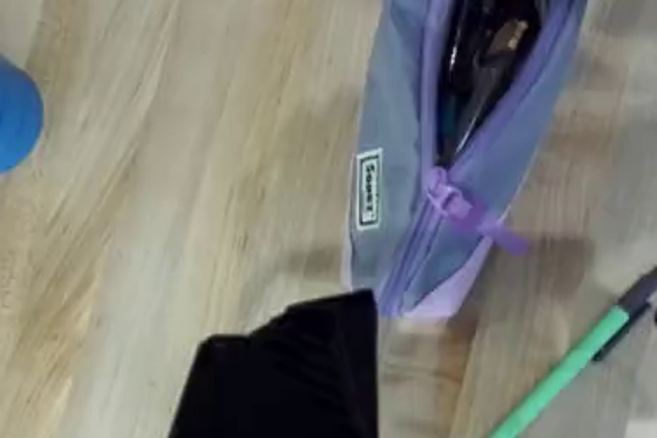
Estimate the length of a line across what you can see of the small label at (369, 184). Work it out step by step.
Actual size ~ 3.7 cm
Opposite edges: (368, 229), (370, 151)
Apparent size = sqrt((370 - 368)**2 + (229 - 151)**2) = 78 px
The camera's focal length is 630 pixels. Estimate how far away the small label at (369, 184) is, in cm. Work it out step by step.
Depth = focal length * actual size / apparent size = 630 * 3.7 / 78 = 29.9 cm
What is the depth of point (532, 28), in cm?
33.4
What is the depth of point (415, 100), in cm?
28.2
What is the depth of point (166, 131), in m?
0.394
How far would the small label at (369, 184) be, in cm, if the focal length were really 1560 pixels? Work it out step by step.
Depth = focal length * actual size / apparent size = 1560 * 3.7 / 78 = 74.0 cm
